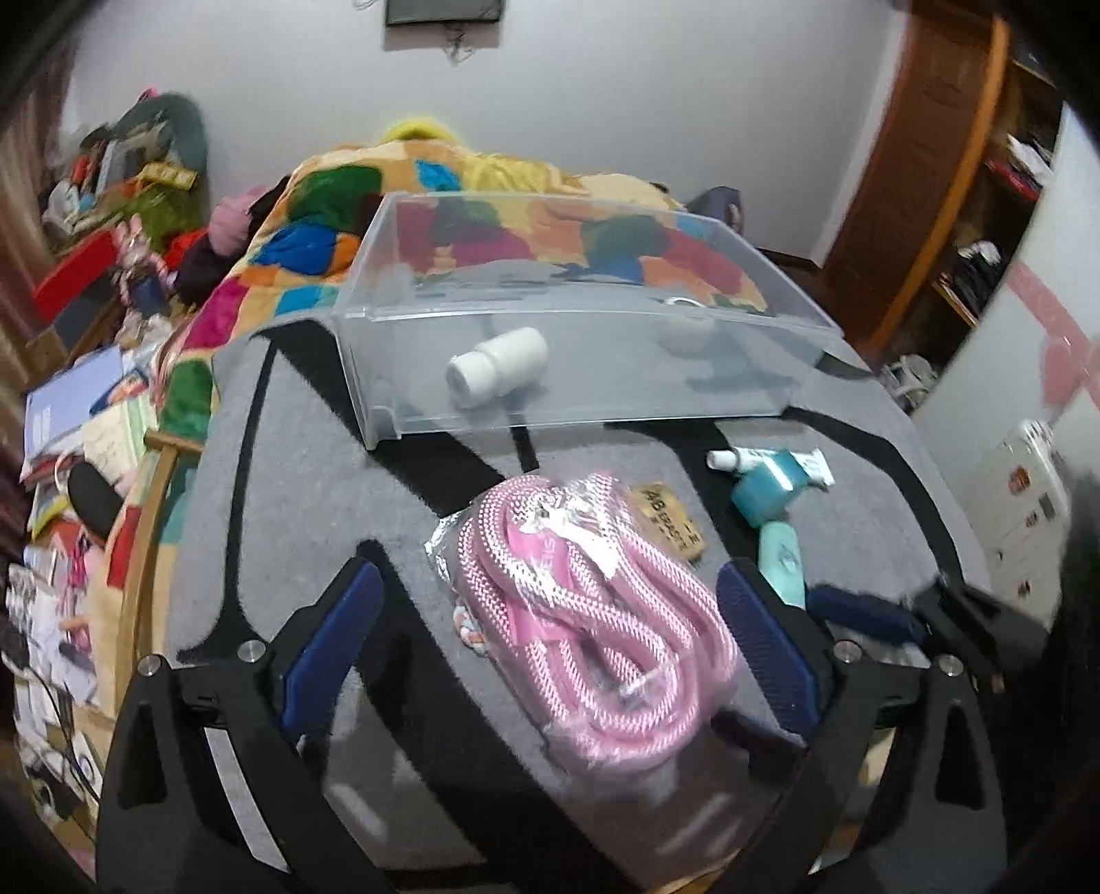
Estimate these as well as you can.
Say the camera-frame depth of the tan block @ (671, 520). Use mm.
I'd estimate 177mm.

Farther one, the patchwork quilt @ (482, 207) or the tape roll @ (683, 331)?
the patchwork quilt

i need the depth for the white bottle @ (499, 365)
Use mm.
Maybe 176mm.

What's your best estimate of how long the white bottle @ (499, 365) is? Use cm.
4.7cm, roughly.

